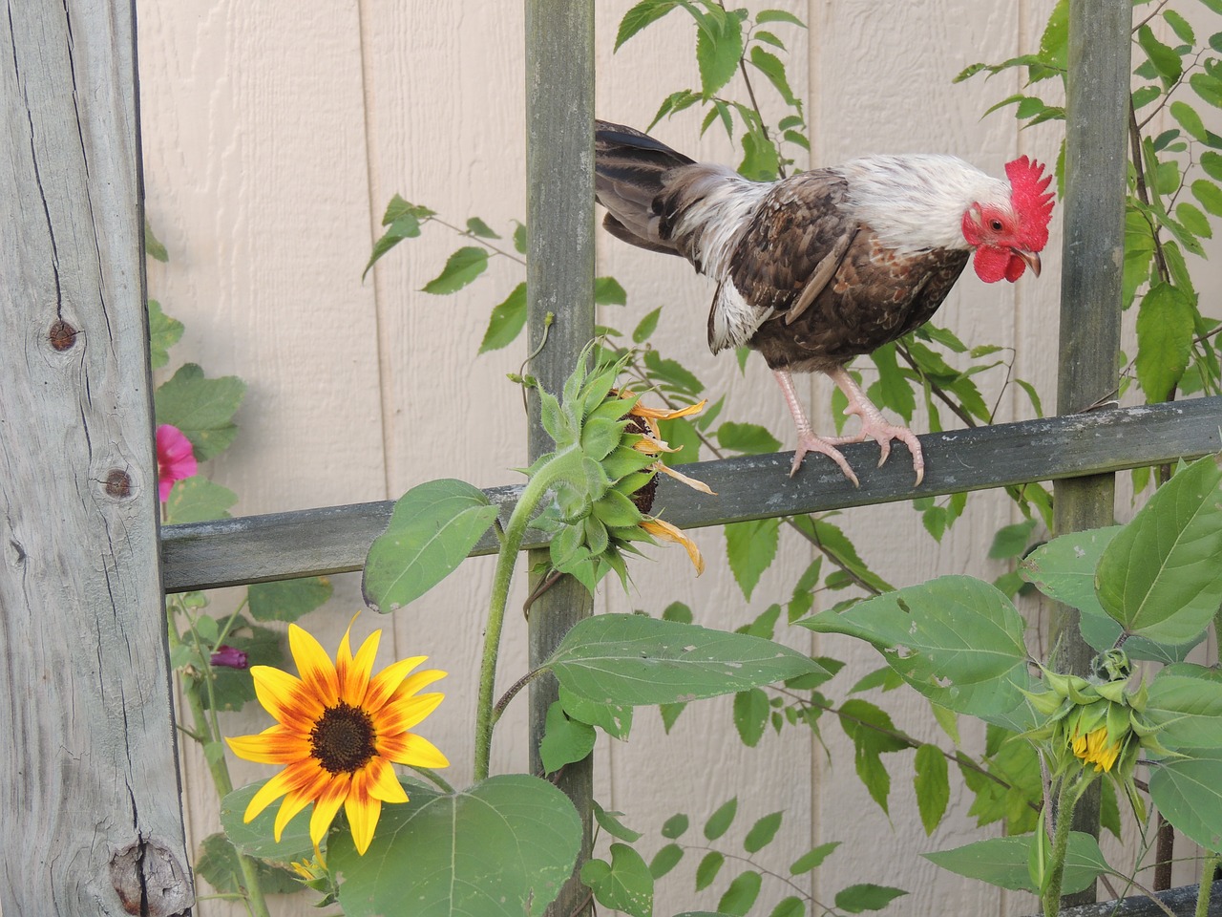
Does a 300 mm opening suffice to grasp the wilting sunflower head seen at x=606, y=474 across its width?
yep
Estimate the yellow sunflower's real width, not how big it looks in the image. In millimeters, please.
approximately 128 mm
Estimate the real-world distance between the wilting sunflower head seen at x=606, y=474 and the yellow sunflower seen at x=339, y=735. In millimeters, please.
approximately 206 mm
